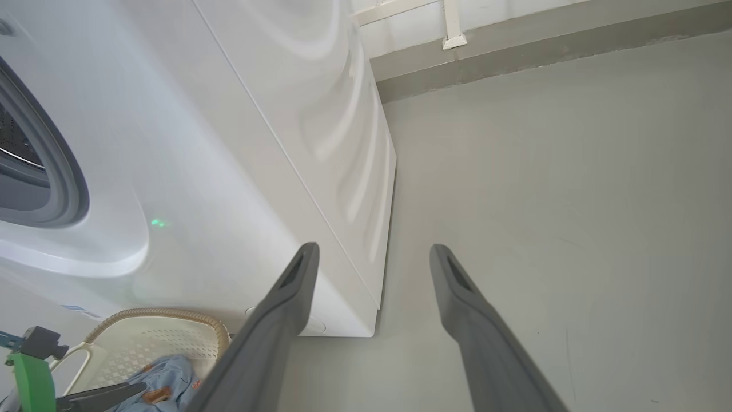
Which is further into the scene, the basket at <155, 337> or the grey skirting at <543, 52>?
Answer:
grey skirting
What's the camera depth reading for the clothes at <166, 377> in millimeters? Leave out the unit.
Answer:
384
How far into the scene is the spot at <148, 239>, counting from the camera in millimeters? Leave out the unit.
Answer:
219
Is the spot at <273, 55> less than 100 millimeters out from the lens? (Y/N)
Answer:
N.
